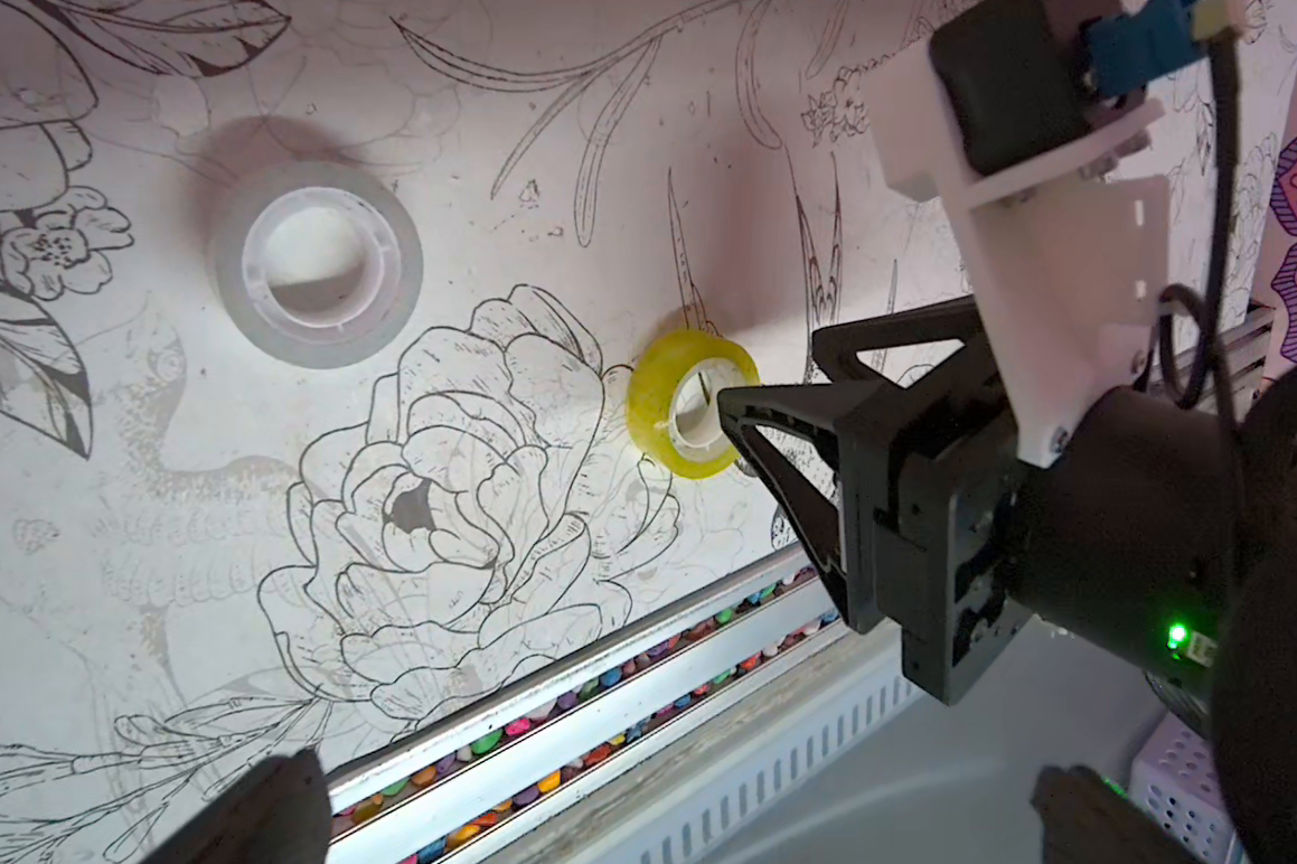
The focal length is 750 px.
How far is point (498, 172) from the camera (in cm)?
21.8
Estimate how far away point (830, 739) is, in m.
0.384
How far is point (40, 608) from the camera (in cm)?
17.8
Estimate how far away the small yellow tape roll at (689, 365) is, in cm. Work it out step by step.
Actual span ≈ 4.6 cm
Edges: (669, 468), (708, 333)
Span in the image = √((708 - 669)² + (468 - 333)²) = 141 px
Depth = focal length · actual span / span in the image = 750 · 4.6 / 141 = 24.5 cm
